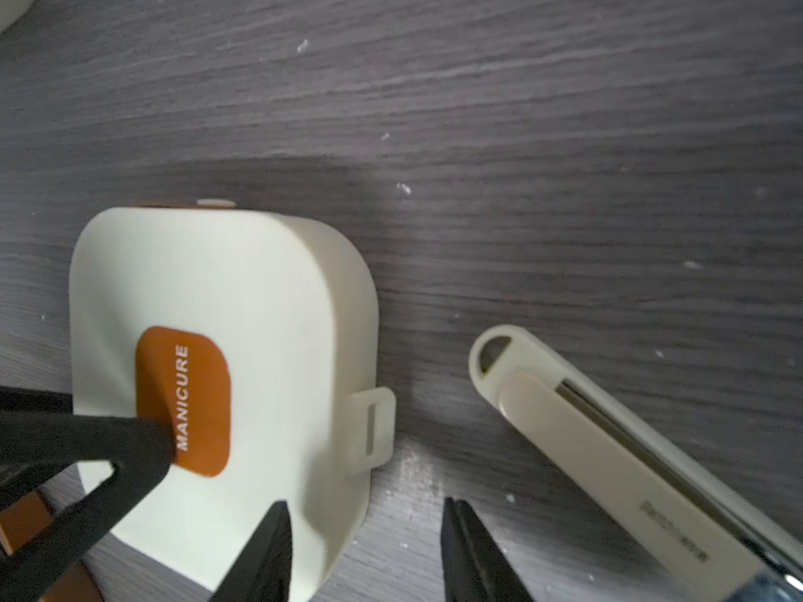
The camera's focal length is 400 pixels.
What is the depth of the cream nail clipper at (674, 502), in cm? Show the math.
Real size ≈ 2.1 cm
Edge pixels: (641, 546), (702, 467)
Size in the image = √((702 - 641)² + (546 - 467)²) = 100 px
Distance = focal length · real size / size in the image = 400 · 2.1 / 100 = 8.4 cm
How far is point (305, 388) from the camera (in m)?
0.098
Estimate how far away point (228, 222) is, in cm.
10.2
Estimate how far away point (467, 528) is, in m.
0.086
